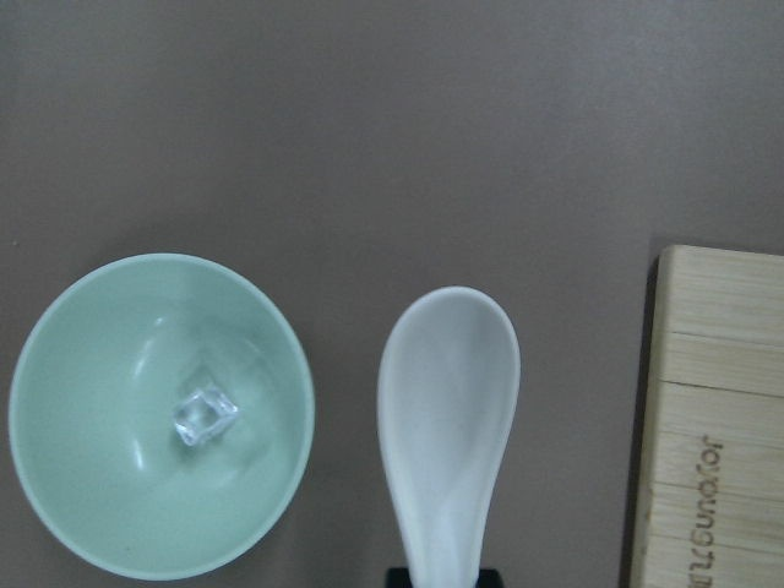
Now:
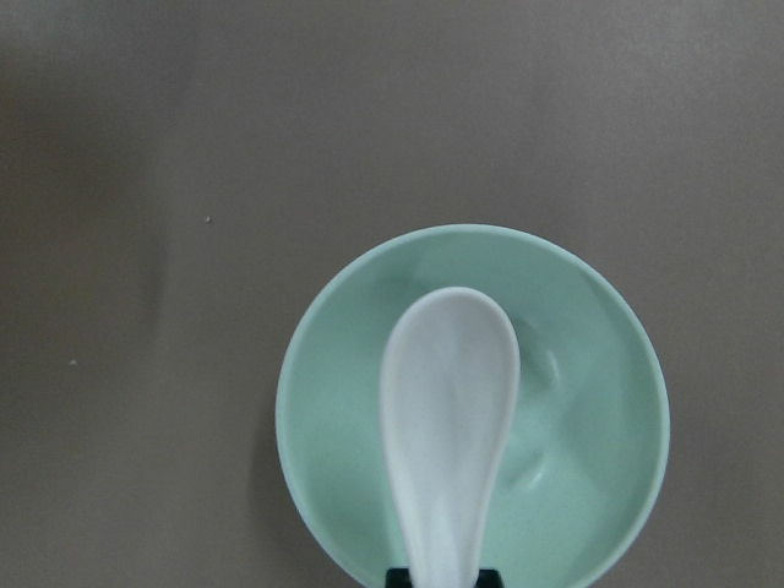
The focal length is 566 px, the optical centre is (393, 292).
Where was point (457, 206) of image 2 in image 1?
[227, 234]
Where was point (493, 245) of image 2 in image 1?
[204, 270]
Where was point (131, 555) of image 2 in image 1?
out of view
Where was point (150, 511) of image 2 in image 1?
out of view
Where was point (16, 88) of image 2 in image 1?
out of view
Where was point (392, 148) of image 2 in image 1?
[176, 184]
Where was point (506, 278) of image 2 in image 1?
[230, 297]
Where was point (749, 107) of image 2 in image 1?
[474, 151]
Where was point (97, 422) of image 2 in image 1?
out of view
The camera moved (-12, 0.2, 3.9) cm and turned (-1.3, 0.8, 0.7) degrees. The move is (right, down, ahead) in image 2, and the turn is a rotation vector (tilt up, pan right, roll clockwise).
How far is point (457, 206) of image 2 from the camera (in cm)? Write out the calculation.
In image 1: (227, 234)
Lens distortion: small
Corrected for the turn = (227, 234) rotated by (1.3, -0.8, -0.7) degrees = (217, 223)
Parallax in x = 217 − 457 = -240 px
Pixels from centre = 217 − 393 = -176 px
Depth = (focal length × move right − pixels from centre × move ahead) ÷ parallax = (566 × (-12) − (-176) × 3.9) ÷ (-240) = (-6792 − (-686.4)) ÷ (-240) = -6105.6 ÷ (-240) = 25.4 cm
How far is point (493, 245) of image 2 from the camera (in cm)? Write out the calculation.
In image 1: (204, 270)
Lens distortion: small
Corrected for the turn = (204, 270) rotated by (1.3, -0.8, -0.7) degrees = (195, 259)
Parallax in x = 195 − 493 = -298 px
Pixels from centre = 195 − 393 = -198 px
Depth = (focal length × move right − pixels from centre × move ahead) ÷ parallax = (566 × (-12) − (-198) × 3.9) ÷ (-298) = (-6792 − (-772.2)) ÷ (-298) = -6019.8 ÷ (-298) = 20.2 cm
